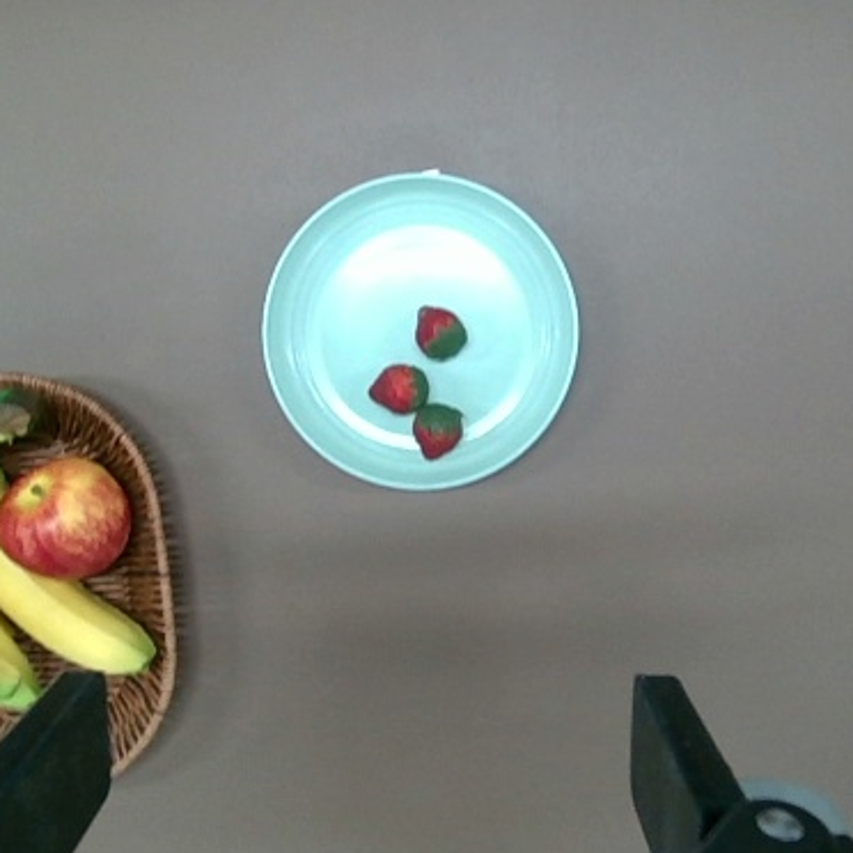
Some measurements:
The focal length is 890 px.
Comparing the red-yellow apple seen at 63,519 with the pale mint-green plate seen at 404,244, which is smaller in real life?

The red-yellow apple.

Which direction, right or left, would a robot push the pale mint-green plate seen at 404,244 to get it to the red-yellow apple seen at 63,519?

Left.

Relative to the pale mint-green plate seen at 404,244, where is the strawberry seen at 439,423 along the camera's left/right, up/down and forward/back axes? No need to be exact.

Right: 2 cm; down: 11 cm; back: 2 cm.

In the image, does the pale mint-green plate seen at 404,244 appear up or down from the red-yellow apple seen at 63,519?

Up.

